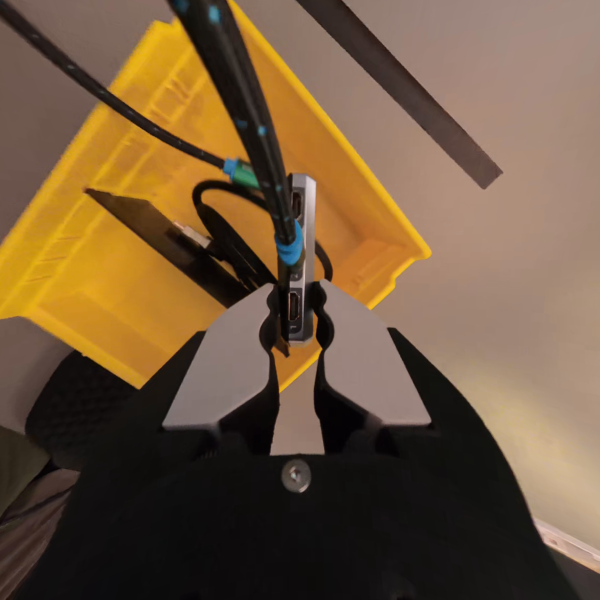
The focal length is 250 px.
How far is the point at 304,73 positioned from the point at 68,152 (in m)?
0.200

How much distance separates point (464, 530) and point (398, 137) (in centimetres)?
29.6

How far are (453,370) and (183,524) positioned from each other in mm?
387

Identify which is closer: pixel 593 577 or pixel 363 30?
pixel 363 30

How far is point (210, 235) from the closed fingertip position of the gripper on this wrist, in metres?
0.154

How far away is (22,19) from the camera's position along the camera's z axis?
11.4cm

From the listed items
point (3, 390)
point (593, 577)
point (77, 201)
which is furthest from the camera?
point (593, 577)

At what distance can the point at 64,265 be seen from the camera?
231 millimetres

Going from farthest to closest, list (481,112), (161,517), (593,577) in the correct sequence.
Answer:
(593,577) → (481,112) → (161,517)

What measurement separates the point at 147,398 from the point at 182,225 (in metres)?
0.227

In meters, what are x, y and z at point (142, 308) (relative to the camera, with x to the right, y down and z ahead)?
(-0.179, 0.010, 0.286)

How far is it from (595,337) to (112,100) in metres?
0.569

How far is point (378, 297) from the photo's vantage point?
0.651 feet

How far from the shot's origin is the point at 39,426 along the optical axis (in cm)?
31.0

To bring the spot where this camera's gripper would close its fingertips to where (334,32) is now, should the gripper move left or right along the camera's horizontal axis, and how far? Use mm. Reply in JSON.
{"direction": "right", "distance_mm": 32}

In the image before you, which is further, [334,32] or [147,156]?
[334,32]

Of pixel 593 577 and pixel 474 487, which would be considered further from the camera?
pixel 593 577

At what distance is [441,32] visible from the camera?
0.738ft

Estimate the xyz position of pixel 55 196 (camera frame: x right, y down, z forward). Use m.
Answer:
(-0.163, -0.069, 0.167)

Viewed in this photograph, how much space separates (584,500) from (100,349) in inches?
32.69

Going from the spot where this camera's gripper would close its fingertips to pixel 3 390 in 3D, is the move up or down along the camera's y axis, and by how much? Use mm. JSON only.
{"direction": "down", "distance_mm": 119}

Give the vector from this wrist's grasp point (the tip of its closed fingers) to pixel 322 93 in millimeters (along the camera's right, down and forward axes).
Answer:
(22, -186, 90)

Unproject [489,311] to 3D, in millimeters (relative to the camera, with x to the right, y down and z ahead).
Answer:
(240, 15, 319)

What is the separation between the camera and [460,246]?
289mm

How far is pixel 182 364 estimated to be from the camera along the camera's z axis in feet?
0.263

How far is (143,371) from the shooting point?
10.67 inches

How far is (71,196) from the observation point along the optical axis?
17.7cm
